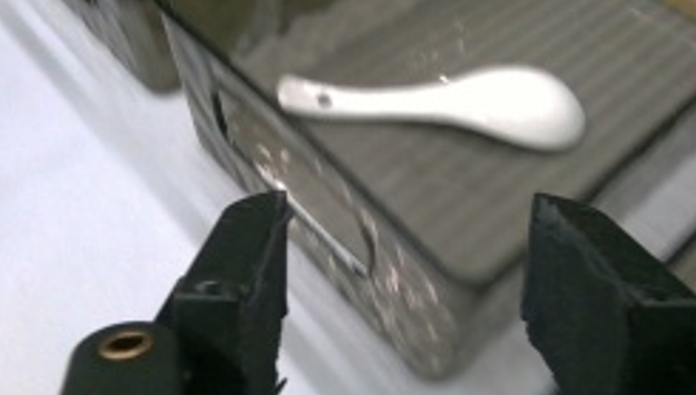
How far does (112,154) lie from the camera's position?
0.876 ft

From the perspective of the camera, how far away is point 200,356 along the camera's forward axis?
7.2 centimetres

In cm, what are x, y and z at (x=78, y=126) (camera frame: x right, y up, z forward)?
(-12.1, 3.2, 27.7)

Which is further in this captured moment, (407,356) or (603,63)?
(603,63)

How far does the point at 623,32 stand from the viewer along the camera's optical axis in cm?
31.3

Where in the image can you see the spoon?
(441,106)

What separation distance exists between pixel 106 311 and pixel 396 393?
10.9 cm

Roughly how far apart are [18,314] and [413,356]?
0.144m

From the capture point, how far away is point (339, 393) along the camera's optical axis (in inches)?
8.21

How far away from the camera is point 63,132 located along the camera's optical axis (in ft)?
0.901

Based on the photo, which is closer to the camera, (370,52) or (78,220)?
(78,220)

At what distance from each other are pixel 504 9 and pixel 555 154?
9.9cm

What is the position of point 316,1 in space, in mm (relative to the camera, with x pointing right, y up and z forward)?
(-16, 98, 308)

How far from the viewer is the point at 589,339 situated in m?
0.079

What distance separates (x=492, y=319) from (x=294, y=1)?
0.185 m

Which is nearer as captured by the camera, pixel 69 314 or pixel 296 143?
pixel 296 143

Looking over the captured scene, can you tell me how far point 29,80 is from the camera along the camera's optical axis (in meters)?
0.293

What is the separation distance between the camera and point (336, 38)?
308 mm
